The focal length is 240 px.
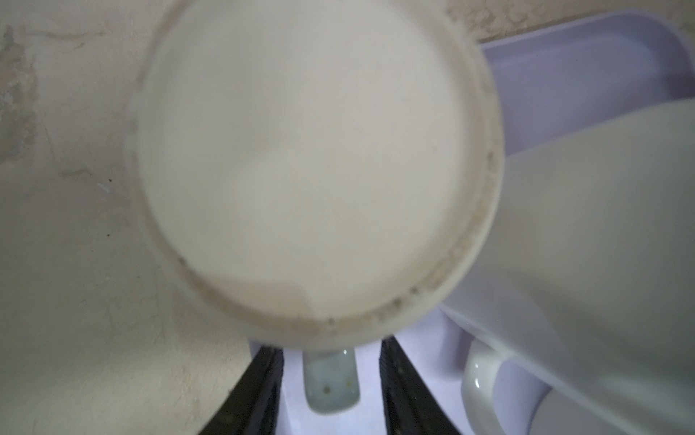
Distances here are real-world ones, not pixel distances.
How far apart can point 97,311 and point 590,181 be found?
0.696 feet

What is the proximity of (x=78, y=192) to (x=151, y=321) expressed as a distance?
0.082 meters

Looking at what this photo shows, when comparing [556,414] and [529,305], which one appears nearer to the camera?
[529,305]

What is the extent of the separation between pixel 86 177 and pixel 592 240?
218mm

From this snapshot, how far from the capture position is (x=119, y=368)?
132 millimetres

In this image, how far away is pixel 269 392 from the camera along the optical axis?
74 millimetres

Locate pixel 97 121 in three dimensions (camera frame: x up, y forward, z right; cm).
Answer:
(4.9, 14.5, -14.0)

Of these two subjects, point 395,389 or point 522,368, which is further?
point 522,368

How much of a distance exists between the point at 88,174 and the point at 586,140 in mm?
222

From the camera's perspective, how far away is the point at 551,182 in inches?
2.40

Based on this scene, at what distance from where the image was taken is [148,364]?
0.133 meters

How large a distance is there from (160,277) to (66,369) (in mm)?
67

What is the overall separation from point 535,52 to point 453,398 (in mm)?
191

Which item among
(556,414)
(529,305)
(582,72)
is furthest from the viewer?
(582,72)

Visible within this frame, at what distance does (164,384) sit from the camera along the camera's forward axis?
0.132 m

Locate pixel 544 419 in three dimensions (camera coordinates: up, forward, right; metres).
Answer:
(-0.100, 0.124, 0.108)

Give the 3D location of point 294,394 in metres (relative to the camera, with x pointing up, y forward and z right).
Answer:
(-0.091, 0.129, -0.021)

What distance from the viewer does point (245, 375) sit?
0.072m

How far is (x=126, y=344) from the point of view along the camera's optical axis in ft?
0.438

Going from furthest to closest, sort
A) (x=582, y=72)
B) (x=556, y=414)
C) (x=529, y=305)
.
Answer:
(x=582, y=72) → (x=556, y=414) → (x=529, y=305)

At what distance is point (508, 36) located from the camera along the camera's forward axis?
15.1 cm

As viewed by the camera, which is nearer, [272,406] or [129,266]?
[272,406]

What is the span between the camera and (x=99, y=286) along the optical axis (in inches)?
5.36
